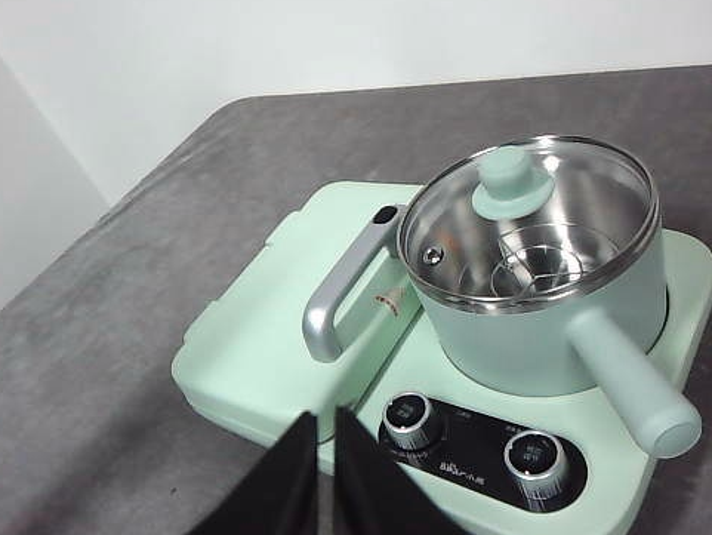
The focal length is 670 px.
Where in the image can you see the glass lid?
(529, 223)

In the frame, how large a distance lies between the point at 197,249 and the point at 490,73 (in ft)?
1.419

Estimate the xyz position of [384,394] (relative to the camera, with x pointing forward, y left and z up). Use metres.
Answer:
(0.473, -0.020, -0.090)

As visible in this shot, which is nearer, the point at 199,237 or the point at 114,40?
the point at 199,237

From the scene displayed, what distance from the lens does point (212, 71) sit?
44.28 inches

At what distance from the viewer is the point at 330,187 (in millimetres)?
642

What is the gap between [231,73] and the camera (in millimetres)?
1105

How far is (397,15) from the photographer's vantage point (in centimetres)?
86.9

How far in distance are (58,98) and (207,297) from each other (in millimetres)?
960

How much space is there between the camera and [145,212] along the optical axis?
3.102 feet

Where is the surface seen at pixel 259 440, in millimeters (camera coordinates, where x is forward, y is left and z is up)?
(507, 74, -133)

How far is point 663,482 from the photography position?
41.7 cm

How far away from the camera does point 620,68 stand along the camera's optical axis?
768 mm

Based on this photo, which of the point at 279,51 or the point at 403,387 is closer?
the point at 403,387

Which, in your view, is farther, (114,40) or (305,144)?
(114,40)

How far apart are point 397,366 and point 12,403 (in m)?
0.476

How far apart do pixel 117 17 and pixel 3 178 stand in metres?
0.535

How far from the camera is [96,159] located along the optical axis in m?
1.546
